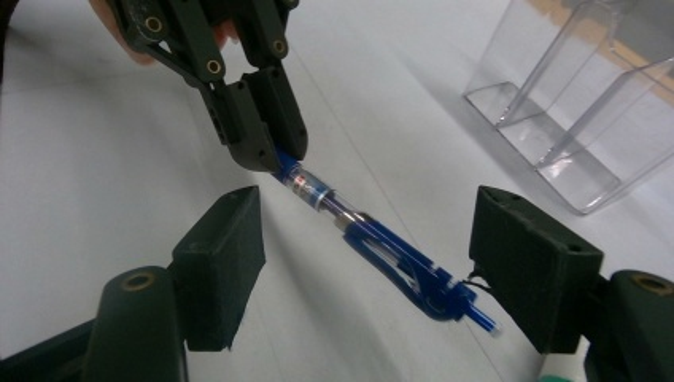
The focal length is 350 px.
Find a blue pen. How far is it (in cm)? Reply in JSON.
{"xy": [441, 296], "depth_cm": 11.4}
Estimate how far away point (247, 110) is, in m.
0.132
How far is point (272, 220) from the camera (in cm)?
19.3
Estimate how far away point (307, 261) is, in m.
0.182
